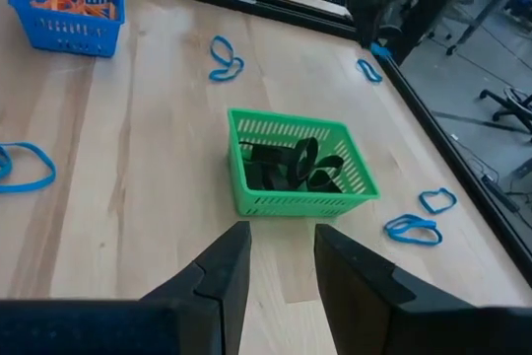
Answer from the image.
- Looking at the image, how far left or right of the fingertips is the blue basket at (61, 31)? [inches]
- About 9 inches left, I think.
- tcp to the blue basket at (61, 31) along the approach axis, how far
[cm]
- Estimated 31 centimetres.
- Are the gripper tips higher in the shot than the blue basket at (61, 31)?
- No.
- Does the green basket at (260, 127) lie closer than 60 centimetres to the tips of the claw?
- Yes
